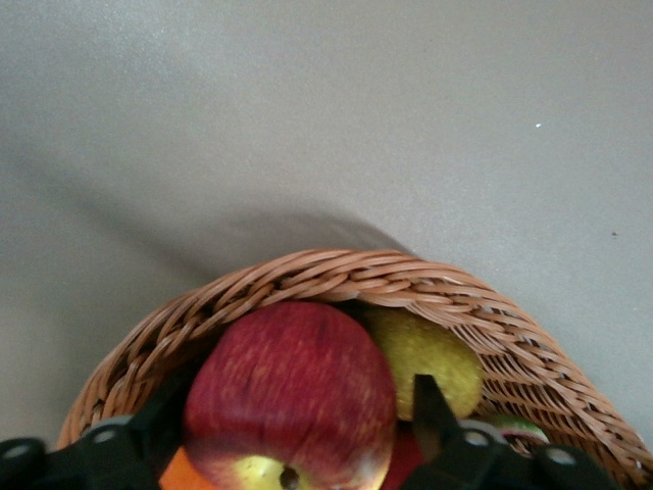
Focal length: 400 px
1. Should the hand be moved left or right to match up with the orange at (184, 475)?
Left for the orange at (184, 475).
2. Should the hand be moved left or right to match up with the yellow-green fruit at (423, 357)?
Right for the yellow-green fruit at (423, 357).
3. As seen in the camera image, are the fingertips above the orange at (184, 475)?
Yes.
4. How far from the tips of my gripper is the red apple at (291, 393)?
0.056 m from the fingertips.
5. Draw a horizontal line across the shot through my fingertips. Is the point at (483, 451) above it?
No.
